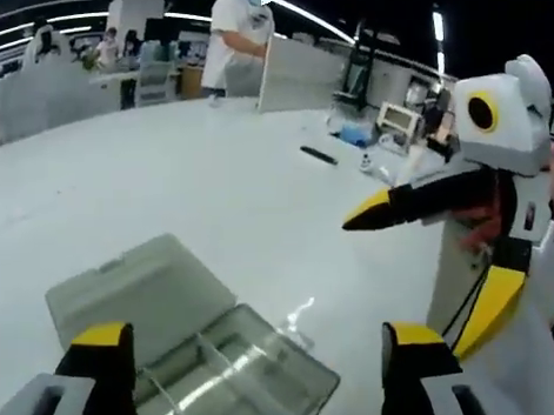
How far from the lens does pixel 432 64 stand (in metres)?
3.765

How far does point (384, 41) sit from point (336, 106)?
13.255 feet

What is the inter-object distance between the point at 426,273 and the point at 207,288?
360mm

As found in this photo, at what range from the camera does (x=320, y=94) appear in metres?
1.405

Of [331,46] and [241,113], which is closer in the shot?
[241,113]

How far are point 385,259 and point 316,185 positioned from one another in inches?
9.12

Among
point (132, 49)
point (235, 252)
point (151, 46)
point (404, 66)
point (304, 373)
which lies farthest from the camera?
point (404, 66)

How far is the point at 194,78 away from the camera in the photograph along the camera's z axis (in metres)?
3.309

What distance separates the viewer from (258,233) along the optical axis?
0.373 metres

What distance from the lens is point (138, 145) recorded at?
0.570m

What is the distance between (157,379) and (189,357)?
0.038 meters

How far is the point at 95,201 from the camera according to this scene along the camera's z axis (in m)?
0.350

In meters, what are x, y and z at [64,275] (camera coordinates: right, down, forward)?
(-0.265, 0.084, 0.219)

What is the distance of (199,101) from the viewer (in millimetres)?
1102

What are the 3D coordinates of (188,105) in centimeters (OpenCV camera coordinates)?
(-39.0, -46.9, 101.6)

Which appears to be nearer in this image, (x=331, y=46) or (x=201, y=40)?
(x=201, y=40)

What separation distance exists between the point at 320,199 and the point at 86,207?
17.27 inches

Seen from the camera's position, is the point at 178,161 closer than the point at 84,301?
No

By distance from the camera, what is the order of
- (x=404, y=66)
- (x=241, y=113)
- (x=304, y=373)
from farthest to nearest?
(x=404, y=66) > (x=241, y=113) > (x=304, y=373)

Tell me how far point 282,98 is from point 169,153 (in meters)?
0.769

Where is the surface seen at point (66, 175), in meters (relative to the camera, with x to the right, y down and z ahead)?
(-0.451, -0.076, 0.395)

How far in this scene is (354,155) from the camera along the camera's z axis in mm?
787

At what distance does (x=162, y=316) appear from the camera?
0.630ft
